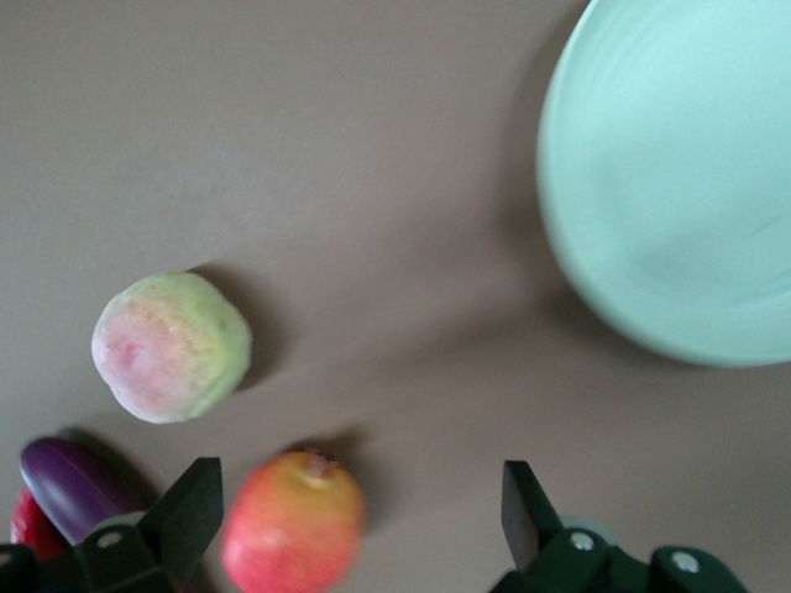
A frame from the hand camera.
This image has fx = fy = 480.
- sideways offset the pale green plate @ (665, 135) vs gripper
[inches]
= 6.0 right
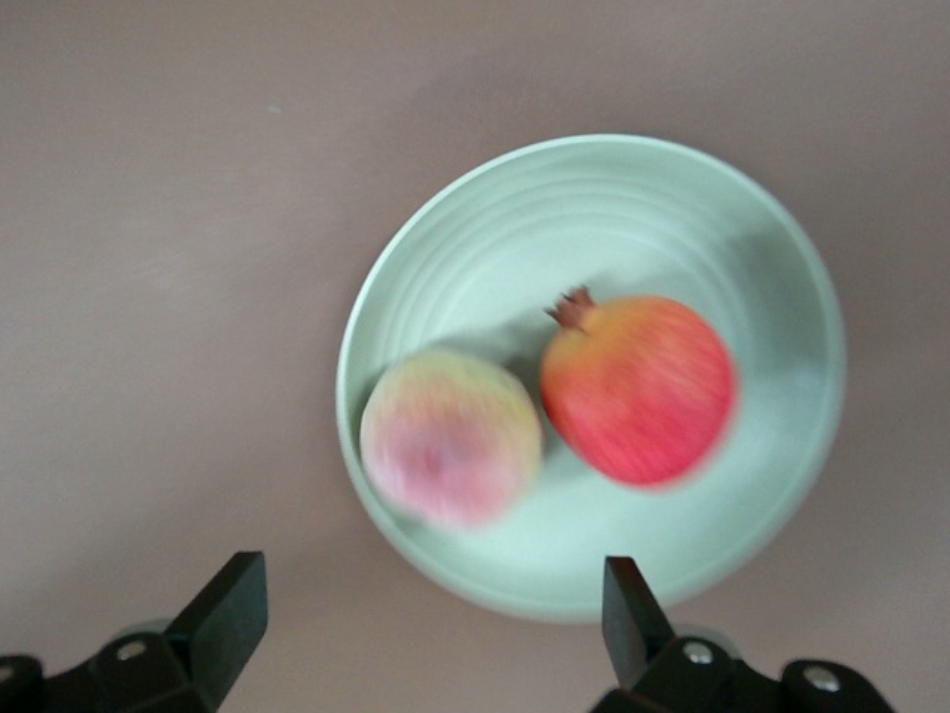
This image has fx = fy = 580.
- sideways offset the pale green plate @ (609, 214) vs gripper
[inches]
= 2.8 right
